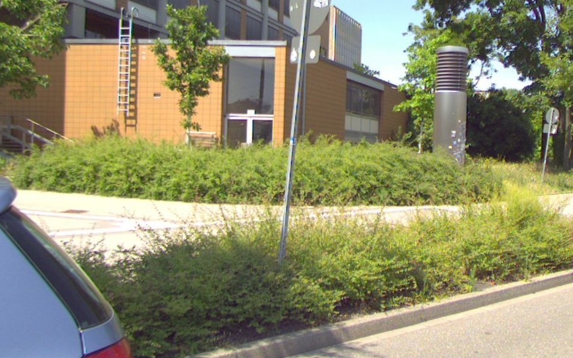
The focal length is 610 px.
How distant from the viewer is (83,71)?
24716 millimetres

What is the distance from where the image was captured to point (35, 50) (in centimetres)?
2040

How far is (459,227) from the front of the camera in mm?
7631

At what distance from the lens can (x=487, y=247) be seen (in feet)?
22.6

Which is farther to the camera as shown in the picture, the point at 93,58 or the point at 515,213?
the point at 93,58

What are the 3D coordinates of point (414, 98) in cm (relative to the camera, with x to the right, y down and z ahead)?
(470, -283, 2186)

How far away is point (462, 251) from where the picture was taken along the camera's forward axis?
22.4ft

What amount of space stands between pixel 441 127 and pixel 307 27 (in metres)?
12.7

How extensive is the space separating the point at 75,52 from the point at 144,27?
982 cm

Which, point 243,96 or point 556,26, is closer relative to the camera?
point 556,26

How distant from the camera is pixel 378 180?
1498 centimetres

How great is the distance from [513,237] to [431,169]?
9026 millimetres

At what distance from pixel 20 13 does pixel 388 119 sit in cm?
1962

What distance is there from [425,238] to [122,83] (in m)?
19.1

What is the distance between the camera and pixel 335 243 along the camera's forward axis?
6027mm

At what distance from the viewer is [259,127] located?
2677 centimetres

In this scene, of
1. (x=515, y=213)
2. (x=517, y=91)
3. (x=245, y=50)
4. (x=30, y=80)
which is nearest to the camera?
(x=515, y=213)

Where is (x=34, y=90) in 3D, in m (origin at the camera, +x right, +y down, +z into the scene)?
(-8.62, -2.92, 21.20)

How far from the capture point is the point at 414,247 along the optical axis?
6.43 meters

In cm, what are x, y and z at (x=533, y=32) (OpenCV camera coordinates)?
(1312, -750, 3130)

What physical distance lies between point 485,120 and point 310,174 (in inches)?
1152

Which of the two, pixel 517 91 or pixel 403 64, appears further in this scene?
pixel 517 91

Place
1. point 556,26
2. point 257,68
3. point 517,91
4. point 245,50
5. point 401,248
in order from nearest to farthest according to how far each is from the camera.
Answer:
point 401,248
point 556,26
point 245,50
point 257,68
point 517,91
